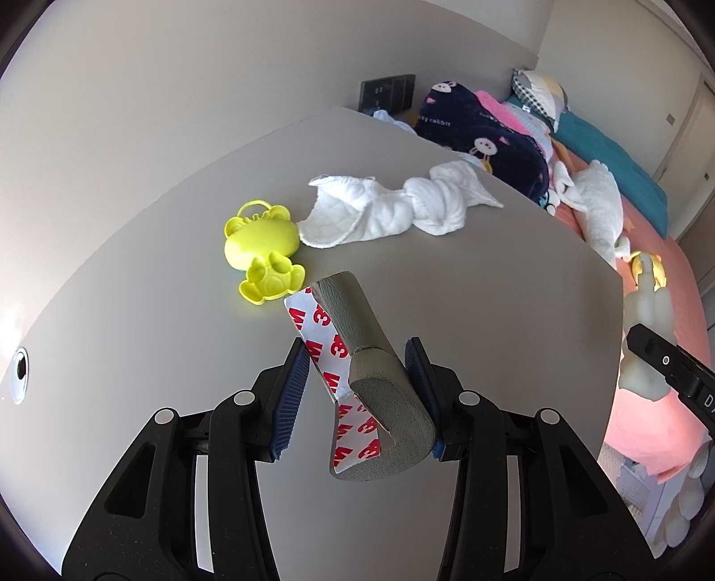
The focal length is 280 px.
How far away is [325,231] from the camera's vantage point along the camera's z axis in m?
0.196

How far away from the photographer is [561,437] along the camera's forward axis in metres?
0.051

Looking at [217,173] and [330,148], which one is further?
[330,148]

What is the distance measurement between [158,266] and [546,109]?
1.830m

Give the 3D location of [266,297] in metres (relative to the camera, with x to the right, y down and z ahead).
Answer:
(-0.063, 0.009, 0.181)

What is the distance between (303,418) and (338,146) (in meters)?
0.291

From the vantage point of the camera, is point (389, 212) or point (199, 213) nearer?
point (389, 212)

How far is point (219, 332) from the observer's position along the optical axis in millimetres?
169

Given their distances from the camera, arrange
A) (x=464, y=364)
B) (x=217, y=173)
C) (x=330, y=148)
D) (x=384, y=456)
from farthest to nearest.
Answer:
(x=330, y=148) > (x=217, y=173) > (x=464, y=364) > (x=384, y=456)

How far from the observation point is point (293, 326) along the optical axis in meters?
0.178

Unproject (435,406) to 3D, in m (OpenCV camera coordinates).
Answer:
(0.022, 0.035, 0.072)

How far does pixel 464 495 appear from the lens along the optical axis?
43 mm

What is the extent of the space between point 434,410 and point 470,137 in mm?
519

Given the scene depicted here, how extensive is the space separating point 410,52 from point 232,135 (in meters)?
0.394

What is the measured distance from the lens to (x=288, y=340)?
0.172 m

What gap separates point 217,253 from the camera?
0.204m

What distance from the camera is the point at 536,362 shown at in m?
0.178

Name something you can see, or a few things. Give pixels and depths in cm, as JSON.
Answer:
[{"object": "grey foam strip", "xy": [380, 380], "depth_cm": 7.2}, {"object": "yellow frog toy", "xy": [264, 250], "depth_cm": 17.6}, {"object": "grey table", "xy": [492, 291], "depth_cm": 20.9}]
